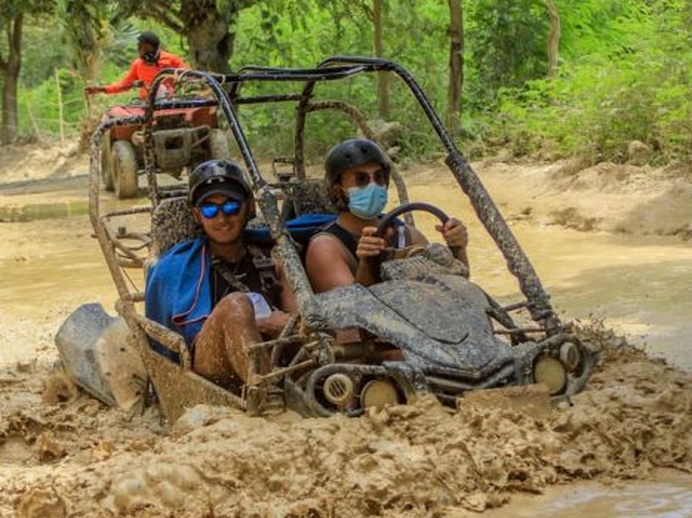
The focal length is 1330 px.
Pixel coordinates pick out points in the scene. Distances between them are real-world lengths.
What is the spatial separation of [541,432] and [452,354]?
0.46 meters

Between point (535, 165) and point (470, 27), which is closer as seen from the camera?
point (535, 165)

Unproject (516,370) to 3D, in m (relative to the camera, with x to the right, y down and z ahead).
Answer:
(0.62, 0.41, 4.80)

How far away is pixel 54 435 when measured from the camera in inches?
222

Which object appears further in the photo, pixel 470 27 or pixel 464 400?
pixel 470 27

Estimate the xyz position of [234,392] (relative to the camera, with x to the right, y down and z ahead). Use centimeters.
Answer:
(-44, 54, 531)

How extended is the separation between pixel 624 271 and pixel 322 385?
15.7 ft

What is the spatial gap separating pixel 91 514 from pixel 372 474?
0.91 m

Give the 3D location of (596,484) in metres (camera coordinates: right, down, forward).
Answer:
(0.82, 0.74, 4.37)

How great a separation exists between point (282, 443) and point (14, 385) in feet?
9.46

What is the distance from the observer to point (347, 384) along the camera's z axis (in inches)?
183

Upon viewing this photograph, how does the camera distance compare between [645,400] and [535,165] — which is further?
[535,165]

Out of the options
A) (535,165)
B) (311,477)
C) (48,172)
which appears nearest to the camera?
(311,477)

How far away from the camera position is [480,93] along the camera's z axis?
66.7 feet

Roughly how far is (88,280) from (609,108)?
6.00m

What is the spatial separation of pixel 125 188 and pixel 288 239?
31.8 ft

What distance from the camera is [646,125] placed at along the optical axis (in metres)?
13.3

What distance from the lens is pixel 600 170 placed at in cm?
1288

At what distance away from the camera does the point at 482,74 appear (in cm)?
2035

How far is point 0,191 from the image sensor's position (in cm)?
2114

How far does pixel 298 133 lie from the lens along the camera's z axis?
22.6 feet

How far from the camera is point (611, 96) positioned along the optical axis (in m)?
13.7

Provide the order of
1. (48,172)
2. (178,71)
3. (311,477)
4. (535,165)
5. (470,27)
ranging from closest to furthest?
(311,477) < (178,71) < (535,165) < (470,27) < (48,172)
